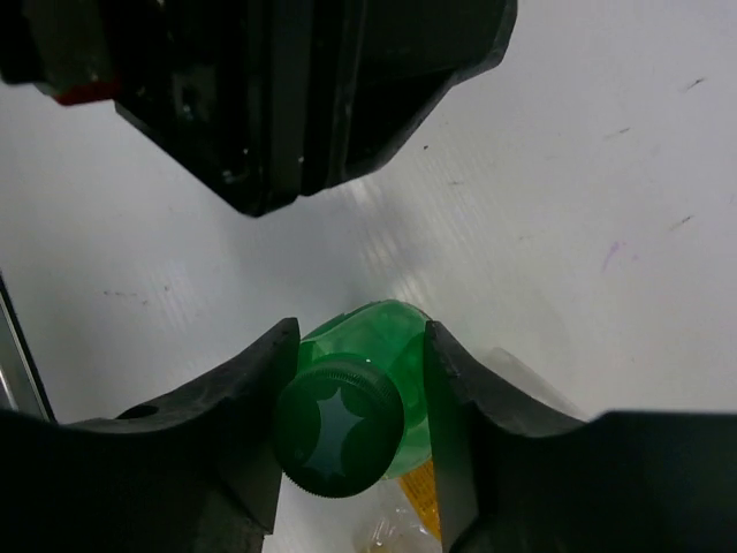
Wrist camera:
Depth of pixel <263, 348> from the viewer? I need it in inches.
Around 4.5 inches.
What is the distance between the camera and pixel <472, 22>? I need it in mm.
That's 81 millimeters.
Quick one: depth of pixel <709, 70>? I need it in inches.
About 10.7 inches from the camera.
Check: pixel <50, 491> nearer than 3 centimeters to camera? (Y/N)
N
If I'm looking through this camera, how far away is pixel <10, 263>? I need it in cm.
26.6 centimeters or so.
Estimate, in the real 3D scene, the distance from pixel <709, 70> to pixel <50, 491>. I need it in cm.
roughly 35.6 centimeters
